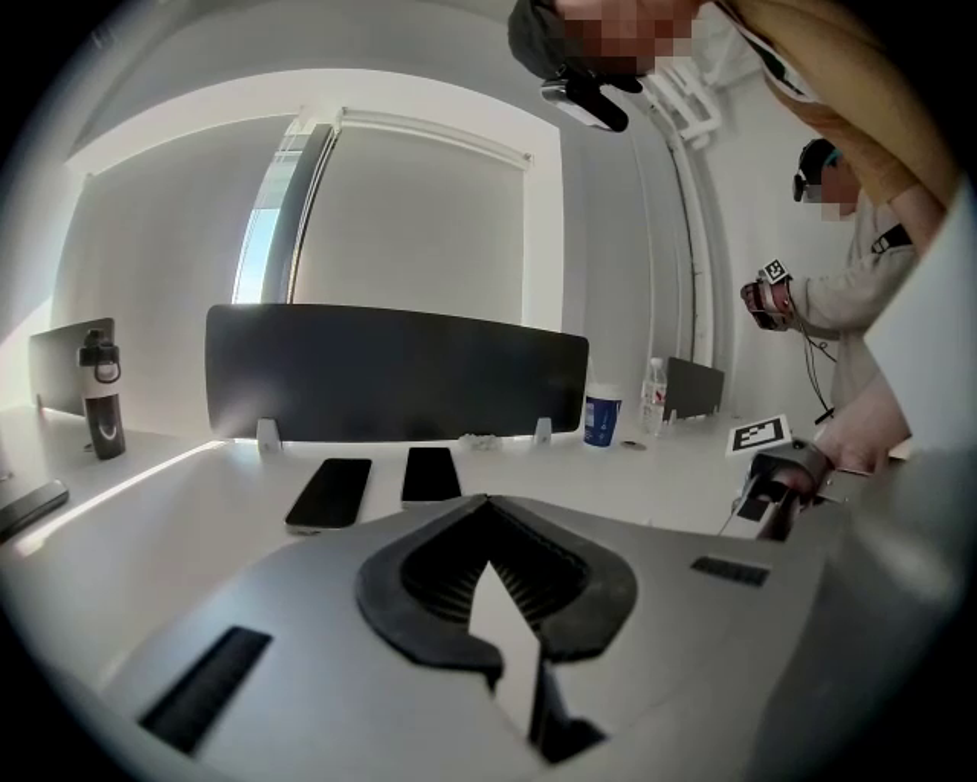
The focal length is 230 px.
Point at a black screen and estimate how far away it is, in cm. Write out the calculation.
Position in the image: (399, 374)
Endpoints: (396, 310), (396, 442)
Apparent size = 442 - 310 = 132 px
Physical size: about 23.3 cm
Distance from the camera = focal length * physical size / apparent size = 230 * 23.3 / 132 = 40.6 cm
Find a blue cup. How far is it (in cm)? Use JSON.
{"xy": [603, 417], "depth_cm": 45.9}
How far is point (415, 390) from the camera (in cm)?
39.8
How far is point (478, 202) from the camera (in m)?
0.646
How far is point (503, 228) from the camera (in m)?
0.692
